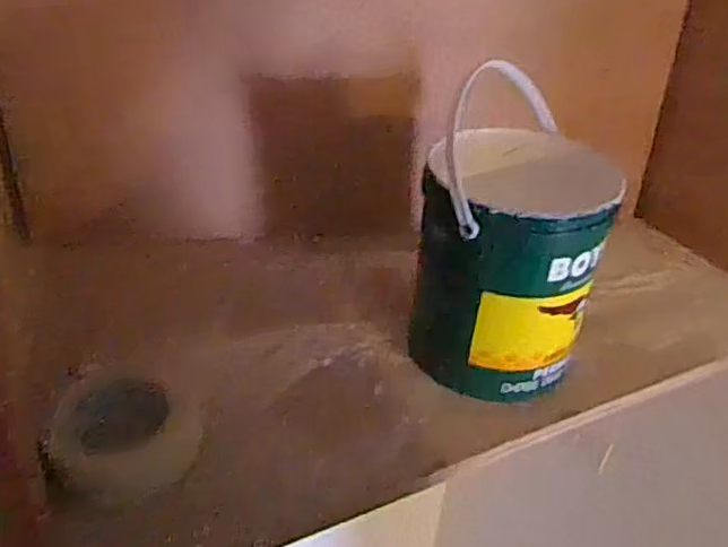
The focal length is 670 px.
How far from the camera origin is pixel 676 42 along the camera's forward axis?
2.687 ft

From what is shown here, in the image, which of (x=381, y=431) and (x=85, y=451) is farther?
(x=381, y=431)

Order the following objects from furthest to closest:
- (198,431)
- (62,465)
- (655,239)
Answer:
(655,239) > (198,431) > (62,465)

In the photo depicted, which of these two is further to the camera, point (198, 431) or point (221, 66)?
point (221, 66)

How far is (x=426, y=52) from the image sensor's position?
2.776 ft

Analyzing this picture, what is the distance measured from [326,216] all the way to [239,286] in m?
0.140

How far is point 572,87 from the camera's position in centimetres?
89.3

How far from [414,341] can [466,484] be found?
0.152m

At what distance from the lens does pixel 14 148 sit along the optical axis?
2.505ft

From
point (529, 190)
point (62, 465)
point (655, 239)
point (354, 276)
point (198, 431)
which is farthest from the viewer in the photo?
point (655, 239)

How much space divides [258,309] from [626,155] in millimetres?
528

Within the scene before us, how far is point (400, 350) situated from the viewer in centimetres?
68.3

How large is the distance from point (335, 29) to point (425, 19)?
0.117m

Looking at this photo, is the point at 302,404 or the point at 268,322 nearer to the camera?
the point at 302,404

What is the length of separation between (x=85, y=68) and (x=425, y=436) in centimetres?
58.3

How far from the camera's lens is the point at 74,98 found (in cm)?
79.8

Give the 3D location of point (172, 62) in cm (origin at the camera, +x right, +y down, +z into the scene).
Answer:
(-23.5, -25.8, 82.3)

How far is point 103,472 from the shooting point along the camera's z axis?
1.681ft

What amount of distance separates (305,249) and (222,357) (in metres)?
0.219

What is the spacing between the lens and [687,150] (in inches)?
33.49

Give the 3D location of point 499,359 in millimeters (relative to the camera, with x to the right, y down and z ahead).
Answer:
(121, 77, 600)

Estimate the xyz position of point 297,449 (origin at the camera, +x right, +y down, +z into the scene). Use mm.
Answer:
(-57, 151, 576)

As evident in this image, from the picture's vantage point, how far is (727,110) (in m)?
0.808
